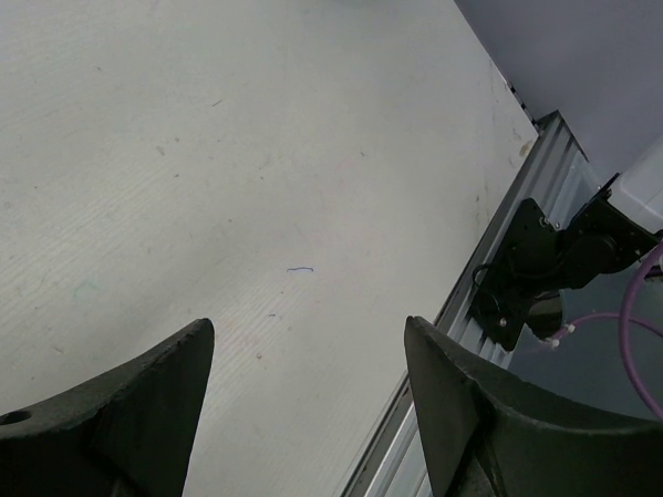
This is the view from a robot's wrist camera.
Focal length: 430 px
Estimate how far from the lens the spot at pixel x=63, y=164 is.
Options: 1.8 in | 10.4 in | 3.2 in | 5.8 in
10.4 in
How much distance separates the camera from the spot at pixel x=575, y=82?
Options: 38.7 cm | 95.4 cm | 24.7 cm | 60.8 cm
60.8 cm
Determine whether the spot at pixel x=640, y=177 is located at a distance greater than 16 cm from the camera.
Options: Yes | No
Yes
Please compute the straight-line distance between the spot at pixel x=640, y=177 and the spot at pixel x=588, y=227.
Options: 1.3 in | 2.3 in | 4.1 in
2.3 in
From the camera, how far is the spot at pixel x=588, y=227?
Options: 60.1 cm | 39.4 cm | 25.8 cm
39.4 cm
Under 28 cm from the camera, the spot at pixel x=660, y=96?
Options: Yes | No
No
